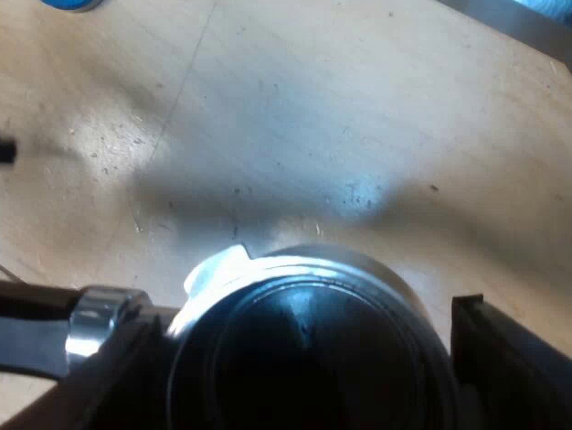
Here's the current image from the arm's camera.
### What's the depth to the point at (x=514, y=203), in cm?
The camera is 27.1 cm from the point at (x=514, y=203).

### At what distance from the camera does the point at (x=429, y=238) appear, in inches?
Roughly 11.1 in.

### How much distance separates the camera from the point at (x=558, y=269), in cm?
26.8 cm.

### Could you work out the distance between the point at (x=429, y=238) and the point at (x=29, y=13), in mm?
approx 260 mm

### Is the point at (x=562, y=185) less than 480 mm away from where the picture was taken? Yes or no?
Yes.

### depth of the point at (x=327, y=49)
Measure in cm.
28.8 cm from the camera.

